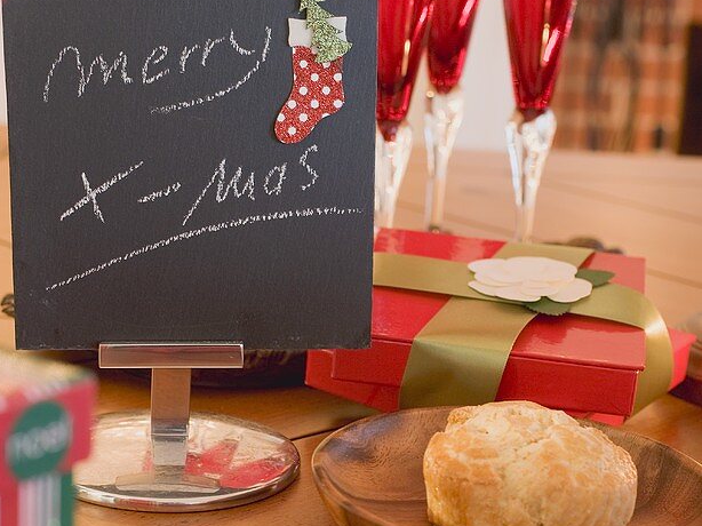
> What's the physical length of the red gift box @ [536, 355]? Give it in centimeters. Round it.
I'd put the red gift box @ [536, 355] at 16 cm.
> What distance is there between the scone @ [528, 479] and the red gift box @ [536, 355]? Give it in centimeters. Round it.
Just about 14 cm.
